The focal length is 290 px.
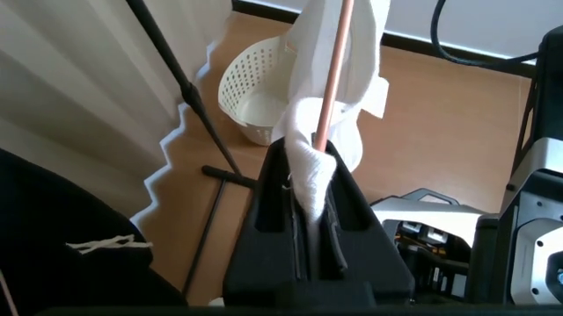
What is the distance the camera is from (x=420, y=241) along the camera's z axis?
109.6 cm

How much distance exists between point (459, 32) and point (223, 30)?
1144mm

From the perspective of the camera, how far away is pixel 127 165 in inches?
42.43

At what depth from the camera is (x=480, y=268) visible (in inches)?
18.21

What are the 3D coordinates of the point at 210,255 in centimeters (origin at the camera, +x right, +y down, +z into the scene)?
(-29.3, 41.4, 121.1)

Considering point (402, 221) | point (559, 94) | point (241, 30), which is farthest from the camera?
point (241, 30)

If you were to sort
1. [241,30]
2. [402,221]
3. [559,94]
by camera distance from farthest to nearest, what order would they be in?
[241,30] > [402,221] > [559,94]

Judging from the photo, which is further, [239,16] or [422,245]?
[239,16]

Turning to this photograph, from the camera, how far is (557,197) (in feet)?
1.31

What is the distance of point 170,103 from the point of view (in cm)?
121.2

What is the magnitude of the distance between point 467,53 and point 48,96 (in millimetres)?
1664

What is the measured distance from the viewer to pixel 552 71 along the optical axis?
17.24 inches

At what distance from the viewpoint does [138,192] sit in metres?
1.21

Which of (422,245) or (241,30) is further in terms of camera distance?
(241,30)

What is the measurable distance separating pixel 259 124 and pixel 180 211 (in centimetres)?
54.0

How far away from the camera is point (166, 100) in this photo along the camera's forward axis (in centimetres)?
118.2

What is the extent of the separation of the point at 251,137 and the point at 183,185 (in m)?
0.39

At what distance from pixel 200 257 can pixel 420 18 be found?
4.732ft

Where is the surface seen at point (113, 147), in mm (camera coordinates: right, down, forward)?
(-566, -42, 967)

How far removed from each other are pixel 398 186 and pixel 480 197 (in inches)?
14.05

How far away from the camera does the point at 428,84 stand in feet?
4.64

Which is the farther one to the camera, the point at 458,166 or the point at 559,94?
the point at 458,166

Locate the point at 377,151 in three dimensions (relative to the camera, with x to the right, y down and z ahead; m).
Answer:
(0.462, -0.036, 1.334)
